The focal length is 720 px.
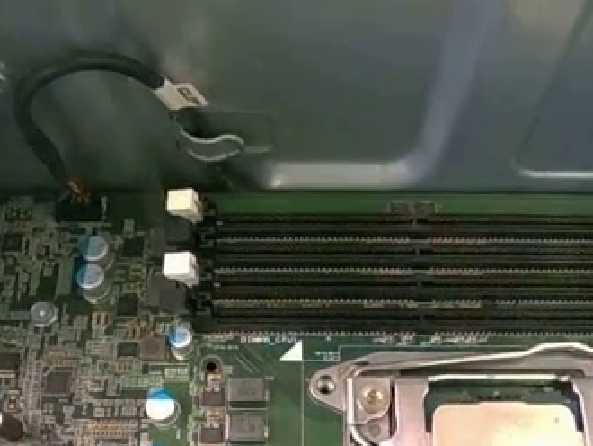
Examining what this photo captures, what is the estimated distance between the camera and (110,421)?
0.19 m

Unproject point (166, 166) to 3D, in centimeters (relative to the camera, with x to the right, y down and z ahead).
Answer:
(-3.9, -1.6, 21.5)

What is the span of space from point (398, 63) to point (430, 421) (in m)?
0.09

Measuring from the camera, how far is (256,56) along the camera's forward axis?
179 mm

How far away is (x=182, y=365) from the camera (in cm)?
19.8

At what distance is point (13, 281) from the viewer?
0.21 m

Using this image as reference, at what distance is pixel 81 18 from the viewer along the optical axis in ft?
0.54

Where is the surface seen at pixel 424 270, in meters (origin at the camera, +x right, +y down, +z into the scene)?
(0.038, 0.014, 0.211)

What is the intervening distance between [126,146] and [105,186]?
0.072ft

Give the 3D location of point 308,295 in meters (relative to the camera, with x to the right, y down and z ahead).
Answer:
(0.003, 0.021, 0.207)

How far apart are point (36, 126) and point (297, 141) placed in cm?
7.1

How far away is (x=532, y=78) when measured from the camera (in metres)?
0.18

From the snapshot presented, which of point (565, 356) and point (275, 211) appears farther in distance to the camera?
point (275, 211)

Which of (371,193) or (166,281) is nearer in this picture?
(166,281)

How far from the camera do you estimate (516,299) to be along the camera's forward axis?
8.17 inches

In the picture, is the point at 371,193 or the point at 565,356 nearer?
the point at 565,356

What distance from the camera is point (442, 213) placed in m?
0.22

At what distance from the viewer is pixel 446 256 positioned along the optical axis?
0.21 m

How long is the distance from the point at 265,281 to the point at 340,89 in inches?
2.28

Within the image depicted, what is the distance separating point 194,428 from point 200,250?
4.9cm
